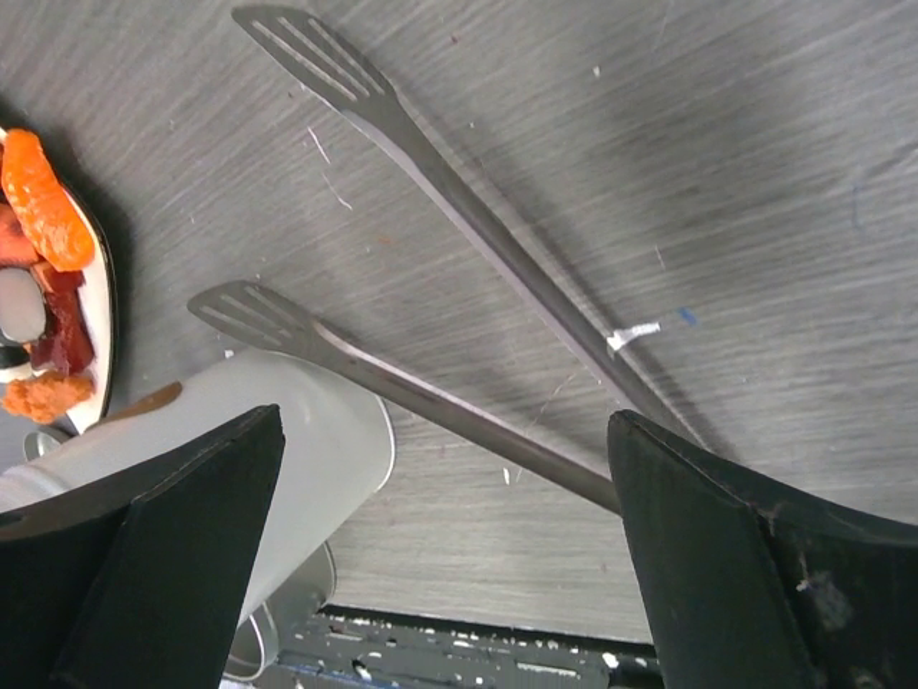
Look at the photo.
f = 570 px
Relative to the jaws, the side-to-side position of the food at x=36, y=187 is twenty-three centimetres left.
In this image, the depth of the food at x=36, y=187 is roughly thirty-two centimetres.
